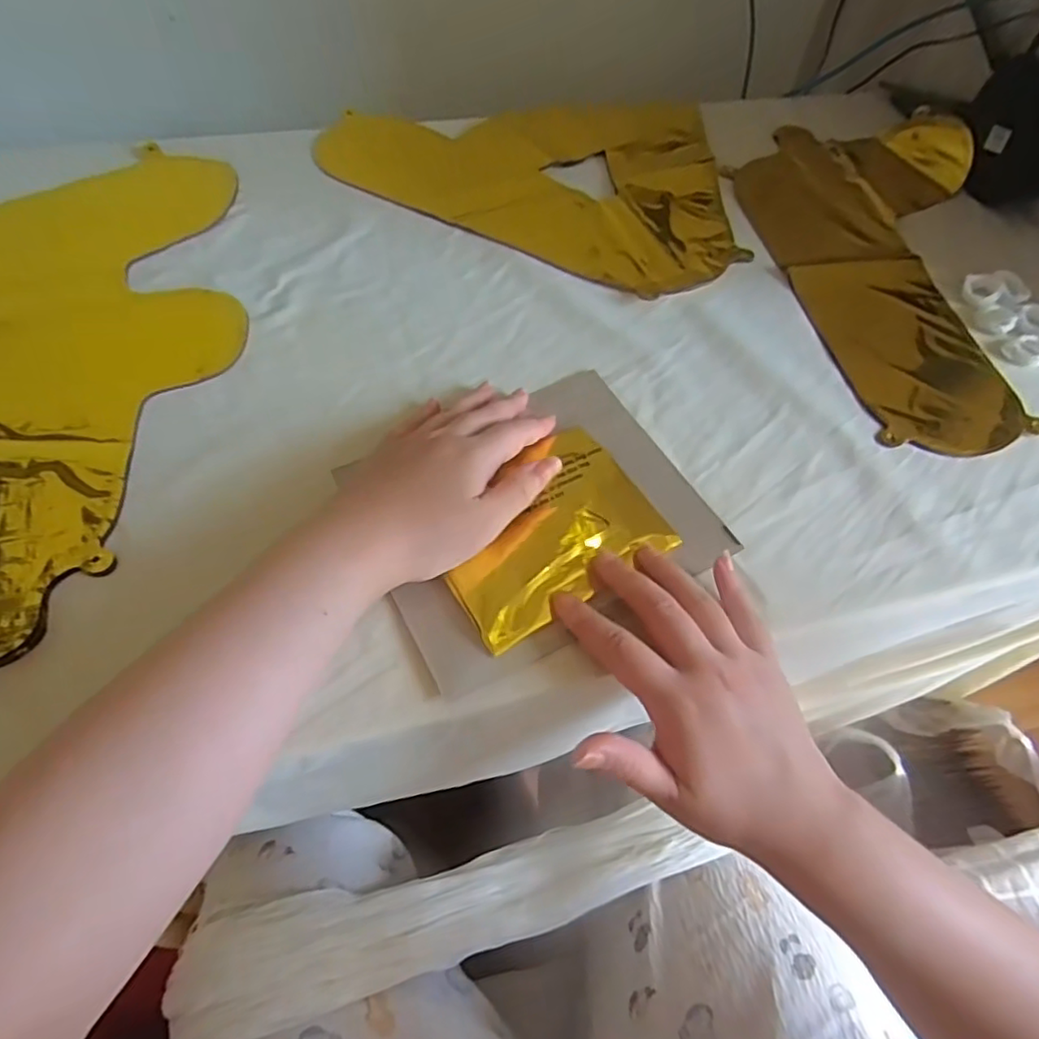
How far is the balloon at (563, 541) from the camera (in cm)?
37.2
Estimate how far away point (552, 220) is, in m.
0.578
